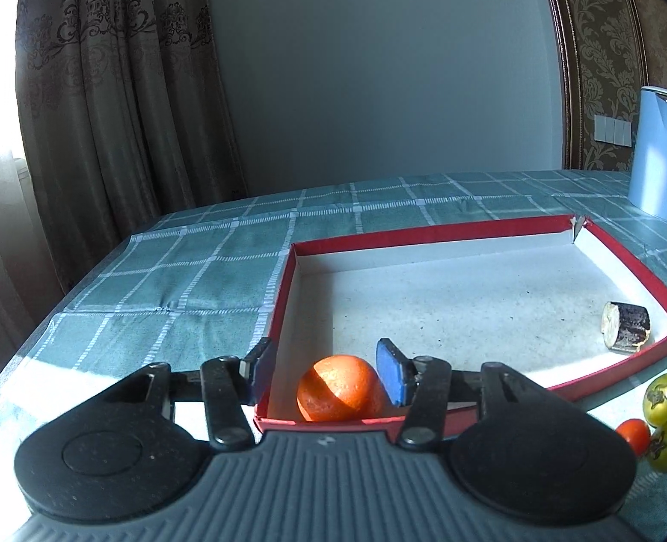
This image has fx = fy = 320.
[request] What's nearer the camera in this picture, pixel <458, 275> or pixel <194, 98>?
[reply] pixel <458, 275>
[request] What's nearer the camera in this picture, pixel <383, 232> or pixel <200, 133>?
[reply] pixel <383, 232>
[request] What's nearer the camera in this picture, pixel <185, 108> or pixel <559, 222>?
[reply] pixel <559, 222>
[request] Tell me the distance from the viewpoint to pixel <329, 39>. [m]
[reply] 0.917
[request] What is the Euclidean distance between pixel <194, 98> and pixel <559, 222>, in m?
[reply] 1.134
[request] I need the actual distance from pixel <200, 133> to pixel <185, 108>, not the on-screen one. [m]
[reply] 0.110
